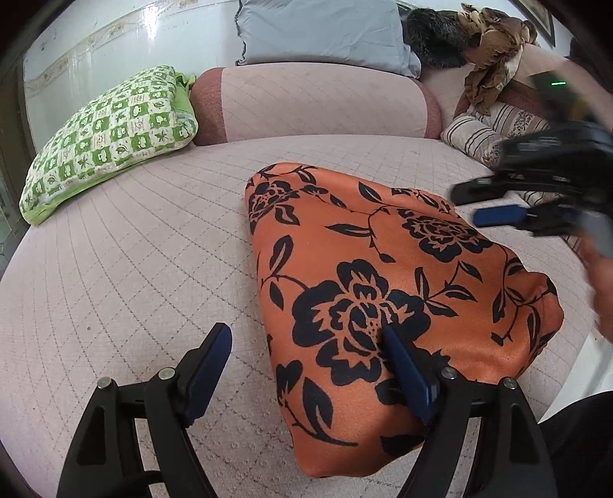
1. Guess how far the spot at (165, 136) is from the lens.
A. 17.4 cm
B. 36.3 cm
B
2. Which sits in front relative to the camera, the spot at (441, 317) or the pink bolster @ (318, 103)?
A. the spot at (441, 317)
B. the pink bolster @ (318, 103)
A
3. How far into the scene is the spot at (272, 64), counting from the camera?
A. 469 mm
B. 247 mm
A
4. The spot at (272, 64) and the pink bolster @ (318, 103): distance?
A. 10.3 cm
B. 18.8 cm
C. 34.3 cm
B
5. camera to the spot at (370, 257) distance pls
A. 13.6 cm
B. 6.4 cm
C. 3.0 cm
A
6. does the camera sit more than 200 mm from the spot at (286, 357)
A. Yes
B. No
B
